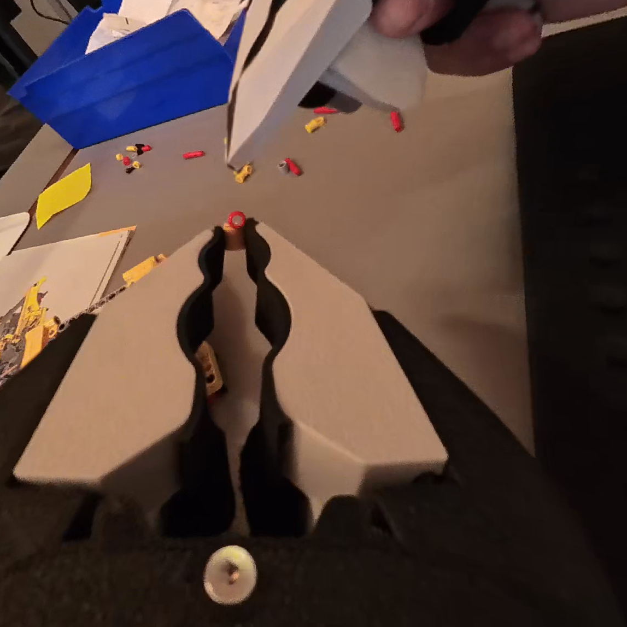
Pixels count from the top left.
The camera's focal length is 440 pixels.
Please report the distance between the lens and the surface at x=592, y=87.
Somewhere near 246 mm.

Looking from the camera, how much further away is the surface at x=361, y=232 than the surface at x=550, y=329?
It's 84 mm farther away.

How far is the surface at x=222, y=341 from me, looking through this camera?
I'd say 268 mm.

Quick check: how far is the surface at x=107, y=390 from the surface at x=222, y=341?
Roughly 196 mm.

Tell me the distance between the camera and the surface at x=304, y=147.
343 mm from the camera.

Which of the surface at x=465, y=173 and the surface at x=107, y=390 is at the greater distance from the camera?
The surface at x=465, y=173, I'd say.

